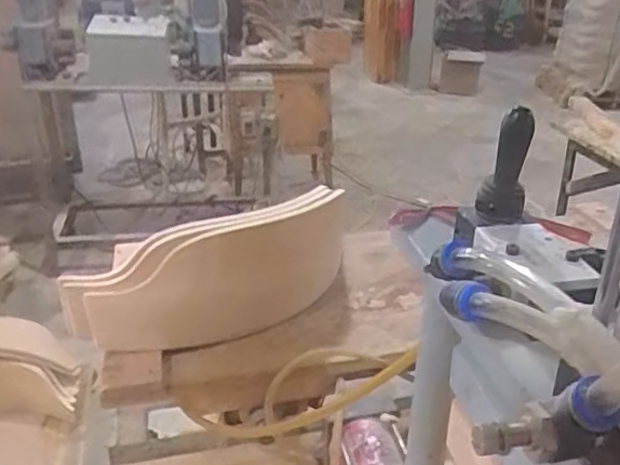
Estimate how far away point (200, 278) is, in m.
0.870
